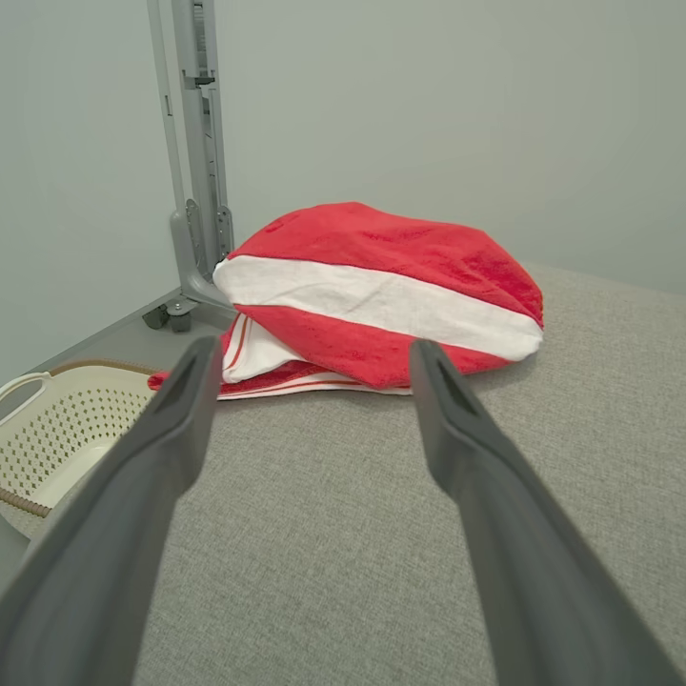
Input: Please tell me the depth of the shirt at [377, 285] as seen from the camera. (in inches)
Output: 12.0
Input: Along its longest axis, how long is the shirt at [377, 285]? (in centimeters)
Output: 21.4
